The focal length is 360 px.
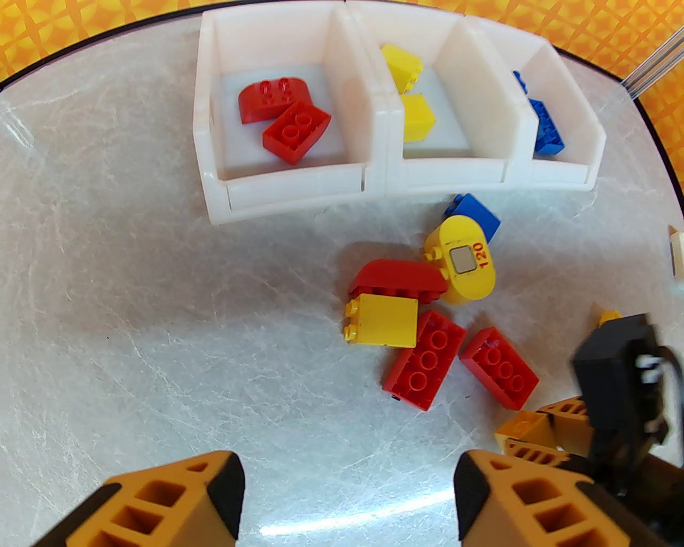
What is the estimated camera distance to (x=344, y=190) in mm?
236

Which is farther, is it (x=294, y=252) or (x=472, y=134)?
(x=472, y=134)

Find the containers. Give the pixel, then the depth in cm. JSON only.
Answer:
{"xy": [299, 189], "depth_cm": 22.8}

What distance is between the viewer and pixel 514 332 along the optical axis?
0.27 meters

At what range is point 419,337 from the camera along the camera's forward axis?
241mm

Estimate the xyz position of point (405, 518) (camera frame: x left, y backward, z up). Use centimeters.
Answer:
(-5.0, -22.8, -17.8)

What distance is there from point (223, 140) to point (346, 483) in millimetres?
282

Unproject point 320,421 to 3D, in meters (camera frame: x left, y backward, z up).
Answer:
(0.014, -0.236, -0.093)

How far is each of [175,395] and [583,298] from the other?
0.37 metres

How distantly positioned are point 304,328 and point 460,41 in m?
0.29

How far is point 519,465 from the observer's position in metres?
0.07

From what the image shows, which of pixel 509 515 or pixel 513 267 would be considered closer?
pixel 509 515

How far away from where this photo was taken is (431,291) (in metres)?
0.24

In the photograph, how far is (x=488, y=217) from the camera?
27.4cm

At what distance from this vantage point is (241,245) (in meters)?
0.25

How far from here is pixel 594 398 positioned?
0.12m

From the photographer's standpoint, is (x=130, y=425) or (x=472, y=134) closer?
(x=130, y=425)

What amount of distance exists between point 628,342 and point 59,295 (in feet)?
1.22
